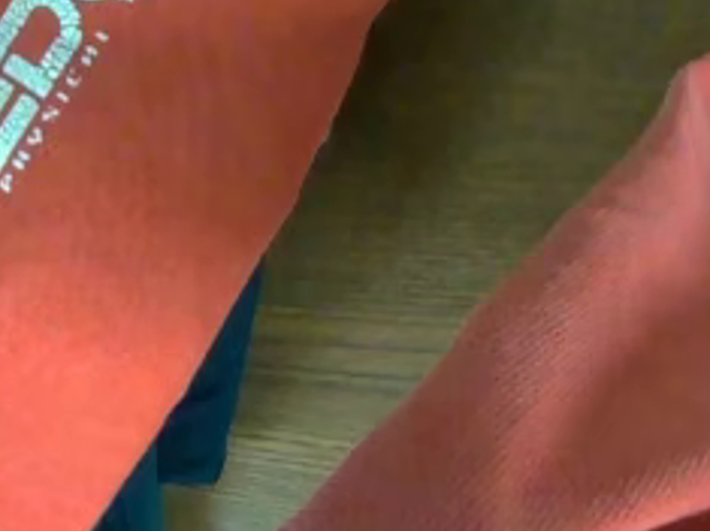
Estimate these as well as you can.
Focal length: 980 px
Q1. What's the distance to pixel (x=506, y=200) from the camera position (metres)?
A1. 0.262 metres, roughly.

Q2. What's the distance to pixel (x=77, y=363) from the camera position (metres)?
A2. 0.192 metres, roughly.

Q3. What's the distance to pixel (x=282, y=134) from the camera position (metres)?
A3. 0.200 metres, roughly.

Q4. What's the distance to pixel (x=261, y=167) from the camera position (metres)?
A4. 0.198 metres, roughly.

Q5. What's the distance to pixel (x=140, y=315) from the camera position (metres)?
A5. 0.194 metres, roughly.

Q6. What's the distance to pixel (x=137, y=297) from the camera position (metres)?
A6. 0.192 metres, roughly.

